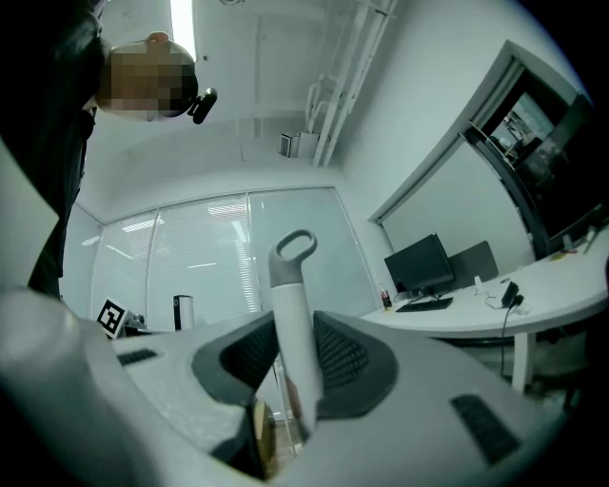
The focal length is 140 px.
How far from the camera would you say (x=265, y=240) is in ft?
4.62

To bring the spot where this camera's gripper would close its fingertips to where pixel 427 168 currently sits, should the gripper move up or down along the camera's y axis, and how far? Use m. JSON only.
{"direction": "up", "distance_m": 0.695}

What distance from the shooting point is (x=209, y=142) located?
1806mm

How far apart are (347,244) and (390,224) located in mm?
578

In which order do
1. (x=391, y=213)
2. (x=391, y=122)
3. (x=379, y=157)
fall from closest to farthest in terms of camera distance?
(x=391, y=122) → (x=379, y=157) → (x=391, y=213)

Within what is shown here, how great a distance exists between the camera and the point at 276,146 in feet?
6.68

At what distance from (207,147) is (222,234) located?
5.420 ft

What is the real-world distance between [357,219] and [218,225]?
1580mm

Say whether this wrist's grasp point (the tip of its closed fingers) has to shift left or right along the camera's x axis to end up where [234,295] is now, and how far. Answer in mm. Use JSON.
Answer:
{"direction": "left", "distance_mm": 575}

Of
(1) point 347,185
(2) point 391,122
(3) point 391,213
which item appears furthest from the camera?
(1) point 347,185

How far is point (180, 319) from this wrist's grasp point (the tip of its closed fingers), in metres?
1.14

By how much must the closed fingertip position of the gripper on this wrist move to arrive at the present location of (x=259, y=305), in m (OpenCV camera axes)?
(-0.353, 0.489, 1.049)

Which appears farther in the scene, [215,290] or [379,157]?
[379,157]

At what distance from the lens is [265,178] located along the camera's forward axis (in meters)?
1.71

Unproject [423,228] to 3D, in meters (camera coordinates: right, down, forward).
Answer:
(1.152, -0.133, 1.109)

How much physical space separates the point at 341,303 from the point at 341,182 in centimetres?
158.5

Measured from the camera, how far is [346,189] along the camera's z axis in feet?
6.11

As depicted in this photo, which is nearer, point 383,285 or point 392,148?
point 392,148

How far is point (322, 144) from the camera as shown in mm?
1632

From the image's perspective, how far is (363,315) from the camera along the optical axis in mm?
1248

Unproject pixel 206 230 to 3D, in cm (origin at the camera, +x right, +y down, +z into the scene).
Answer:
(-98.8, -12.8, 133.7)

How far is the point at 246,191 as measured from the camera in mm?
1577

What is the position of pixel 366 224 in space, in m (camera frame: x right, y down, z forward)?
(0.807, -0.233, 1.671)

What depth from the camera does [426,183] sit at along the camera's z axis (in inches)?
38.69

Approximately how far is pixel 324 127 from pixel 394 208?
1242mm

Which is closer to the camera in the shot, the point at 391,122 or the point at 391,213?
the point at 391,122

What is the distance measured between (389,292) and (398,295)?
0.11m
